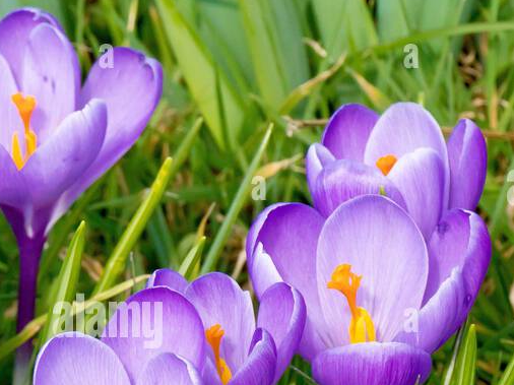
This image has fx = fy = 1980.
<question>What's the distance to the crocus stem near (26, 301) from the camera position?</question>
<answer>48.9 cm.</answer>
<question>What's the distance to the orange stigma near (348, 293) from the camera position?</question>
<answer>43.9 cm.</answer>
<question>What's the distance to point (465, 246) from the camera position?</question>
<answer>44.1 cm.</answer>
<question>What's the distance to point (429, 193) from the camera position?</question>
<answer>45.0 cm.</answer>
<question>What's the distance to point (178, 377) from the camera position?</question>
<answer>40.7 cm.</answer>
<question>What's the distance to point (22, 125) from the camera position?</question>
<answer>49.7 cm.</answer>
